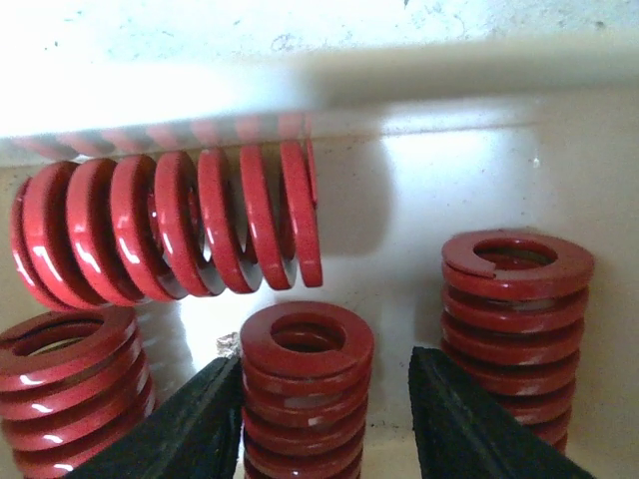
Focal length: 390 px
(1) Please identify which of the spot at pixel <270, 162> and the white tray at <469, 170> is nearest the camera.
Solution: spot at pixel <270, 162>
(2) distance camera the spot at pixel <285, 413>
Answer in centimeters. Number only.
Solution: 7
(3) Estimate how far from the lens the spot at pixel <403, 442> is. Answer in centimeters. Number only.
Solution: 12
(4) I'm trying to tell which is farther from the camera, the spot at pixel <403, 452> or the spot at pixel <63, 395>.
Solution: spot at pixel <403, 452>
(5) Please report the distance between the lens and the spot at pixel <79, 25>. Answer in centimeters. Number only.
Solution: 8
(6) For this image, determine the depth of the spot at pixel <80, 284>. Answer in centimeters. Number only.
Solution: 7
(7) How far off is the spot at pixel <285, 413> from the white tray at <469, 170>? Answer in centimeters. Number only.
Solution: 7
